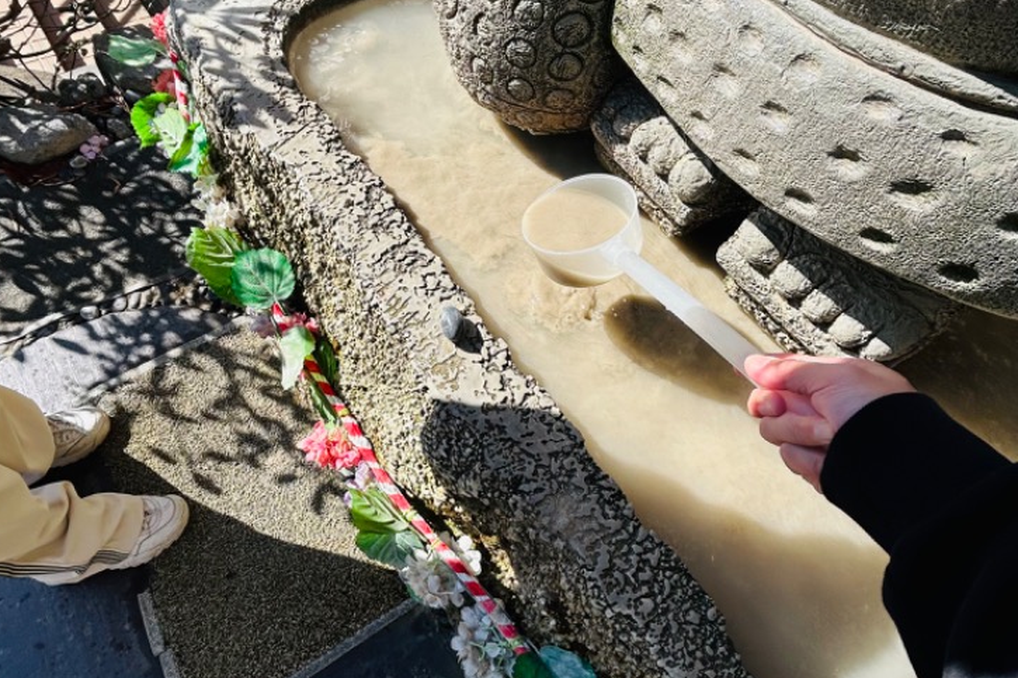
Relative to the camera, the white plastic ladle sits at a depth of 94.2cm.
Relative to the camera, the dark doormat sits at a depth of 135.5cm.
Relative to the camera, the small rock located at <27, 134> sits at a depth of 177.8cm.
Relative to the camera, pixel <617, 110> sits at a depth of 104.4cm.
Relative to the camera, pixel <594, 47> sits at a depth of 99.6cm.
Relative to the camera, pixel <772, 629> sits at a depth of 86.3cm.
